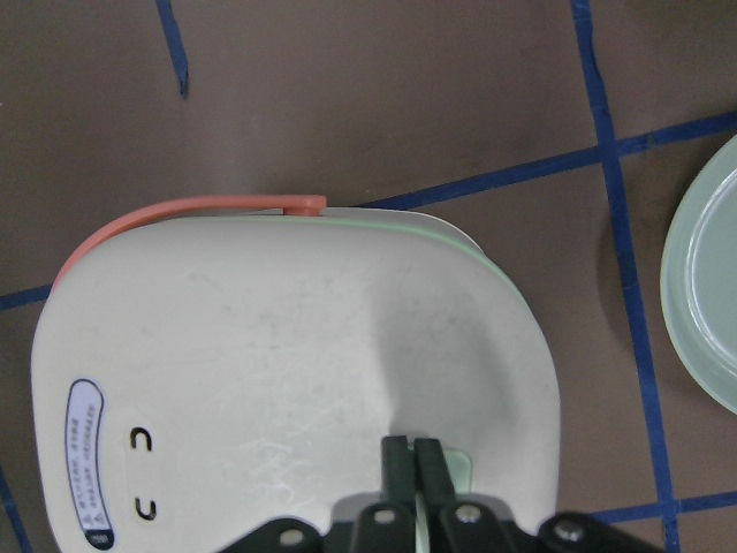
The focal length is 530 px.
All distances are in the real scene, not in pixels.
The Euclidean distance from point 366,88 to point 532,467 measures 24 cm.
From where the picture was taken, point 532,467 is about 17 cm away.
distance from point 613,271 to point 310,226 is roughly 23 cm
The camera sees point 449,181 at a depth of 33 cm.
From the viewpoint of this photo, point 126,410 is 18 cm away.
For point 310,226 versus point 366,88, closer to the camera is point 310,226.
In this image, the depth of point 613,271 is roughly 33 cm.
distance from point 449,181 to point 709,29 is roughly 17 cm
